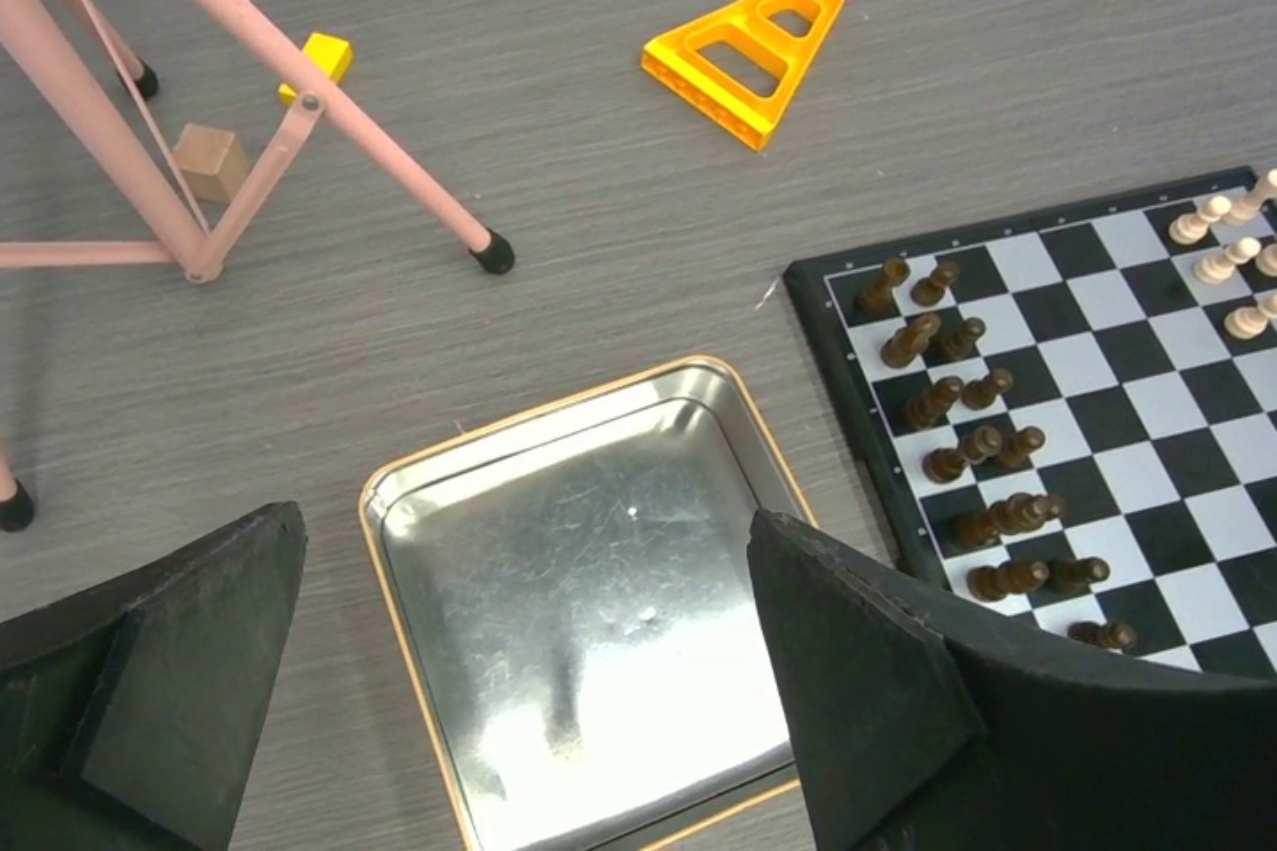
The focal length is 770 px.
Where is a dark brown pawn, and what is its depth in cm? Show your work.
Pixel: (873, 300)
Edges: (866, 311), (905, 263)
Span in the image = √((905 − 866)² + (311 − 263)²) = 62 px
Real span ≈ 3.1 cm
Depth = focal length × real span / span in the image = 770 × 3.1 / 62 = 38.5 cm
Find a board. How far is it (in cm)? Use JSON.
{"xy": [1155, 398], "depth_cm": 39.2}
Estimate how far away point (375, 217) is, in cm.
44.6
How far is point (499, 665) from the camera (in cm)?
36.3
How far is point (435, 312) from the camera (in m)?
0.43
